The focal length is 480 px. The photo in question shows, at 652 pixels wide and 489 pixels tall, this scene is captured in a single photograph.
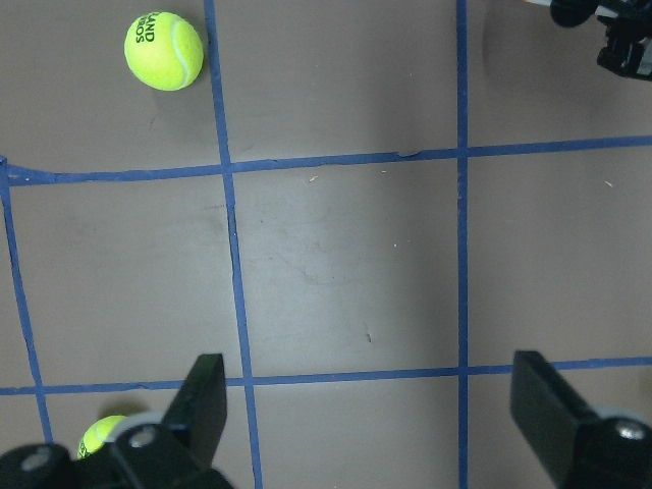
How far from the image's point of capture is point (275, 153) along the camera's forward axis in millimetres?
484

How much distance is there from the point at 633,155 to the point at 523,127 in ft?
0.381

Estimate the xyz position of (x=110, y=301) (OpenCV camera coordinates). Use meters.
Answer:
(-0.245, 0.064, 0.519)

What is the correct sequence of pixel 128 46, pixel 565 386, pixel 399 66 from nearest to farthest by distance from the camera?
pixel 565 386, pixel 128 46, pixel 399 66

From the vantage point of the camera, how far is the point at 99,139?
484mm

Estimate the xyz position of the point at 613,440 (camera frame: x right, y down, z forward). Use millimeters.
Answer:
(56, 40, 95)

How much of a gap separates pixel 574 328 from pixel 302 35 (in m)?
0.419

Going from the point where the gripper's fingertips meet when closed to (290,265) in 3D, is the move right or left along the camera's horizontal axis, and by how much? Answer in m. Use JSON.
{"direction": "left", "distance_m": 0.058}

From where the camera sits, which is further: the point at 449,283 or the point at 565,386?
the point at 449,283

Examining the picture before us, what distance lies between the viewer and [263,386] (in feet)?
1.765

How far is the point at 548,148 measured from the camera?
0.478 metres

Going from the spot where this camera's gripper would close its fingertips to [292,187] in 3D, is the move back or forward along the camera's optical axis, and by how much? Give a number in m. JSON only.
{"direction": "forward", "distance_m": 0.332}

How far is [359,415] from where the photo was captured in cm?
54.4

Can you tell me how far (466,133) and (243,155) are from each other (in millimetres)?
225

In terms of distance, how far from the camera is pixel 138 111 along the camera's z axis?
47.8 cm

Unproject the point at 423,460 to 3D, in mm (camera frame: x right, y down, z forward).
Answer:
(103, 254, 554)

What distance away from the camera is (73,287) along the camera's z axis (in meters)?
0.517

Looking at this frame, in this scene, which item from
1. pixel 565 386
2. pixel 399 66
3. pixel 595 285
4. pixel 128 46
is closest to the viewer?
pixel 565 386

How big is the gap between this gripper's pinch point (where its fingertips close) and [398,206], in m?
0.347

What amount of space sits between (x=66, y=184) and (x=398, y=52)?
0.364 metres

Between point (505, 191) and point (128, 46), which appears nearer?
point (128, 46)

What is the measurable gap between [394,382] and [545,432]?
42.8cm

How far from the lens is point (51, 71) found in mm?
471

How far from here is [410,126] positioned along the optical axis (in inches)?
18.76

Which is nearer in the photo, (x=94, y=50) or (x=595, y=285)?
(x=94, y=50)

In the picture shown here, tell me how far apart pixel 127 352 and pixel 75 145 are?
230 millimetres

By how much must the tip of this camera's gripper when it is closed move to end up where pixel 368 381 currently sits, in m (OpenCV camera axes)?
(0.026, 0.117, 0.376)
